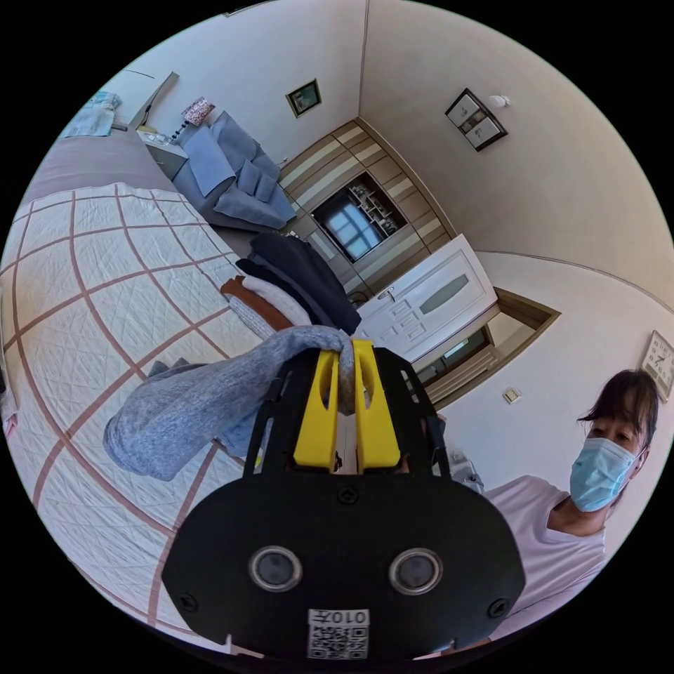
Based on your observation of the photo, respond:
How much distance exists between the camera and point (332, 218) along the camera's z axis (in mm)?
3223

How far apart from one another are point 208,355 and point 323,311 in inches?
12.95

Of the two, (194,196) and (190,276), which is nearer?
(190,276)

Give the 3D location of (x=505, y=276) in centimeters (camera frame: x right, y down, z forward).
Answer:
(213.8, -87.6, 192.2)

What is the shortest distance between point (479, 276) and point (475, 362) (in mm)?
1786

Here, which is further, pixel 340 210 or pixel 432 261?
pixel 340 210

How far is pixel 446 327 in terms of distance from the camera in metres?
2.153

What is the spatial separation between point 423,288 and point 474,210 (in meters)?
1.810

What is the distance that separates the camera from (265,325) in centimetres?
57.6

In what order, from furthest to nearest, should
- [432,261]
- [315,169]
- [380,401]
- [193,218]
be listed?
1. [315,169]
2. [432,261]
3. [193,218]
4. [380,401]

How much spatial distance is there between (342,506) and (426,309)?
233.0 cm

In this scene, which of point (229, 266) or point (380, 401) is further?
point (229, 266)

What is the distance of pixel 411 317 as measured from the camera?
2168 mm

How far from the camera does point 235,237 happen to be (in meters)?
1.883

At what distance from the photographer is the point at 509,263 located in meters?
2.003

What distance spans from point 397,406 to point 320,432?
0.111ft

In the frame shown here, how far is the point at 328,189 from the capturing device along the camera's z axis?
2.906 metres

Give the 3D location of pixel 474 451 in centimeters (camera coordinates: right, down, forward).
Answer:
(88.3, 69.7, 99.7)

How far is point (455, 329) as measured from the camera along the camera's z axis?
7.046 feet

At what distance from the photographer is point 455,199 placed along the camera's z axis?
2.343 m

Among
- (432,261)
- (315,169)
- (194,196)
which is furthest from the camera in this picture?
(315,169)

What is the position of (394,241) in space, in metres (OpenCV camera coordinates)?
(1.008, -1.904, 3.258)

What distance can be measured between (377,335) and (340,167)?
10.321 ft
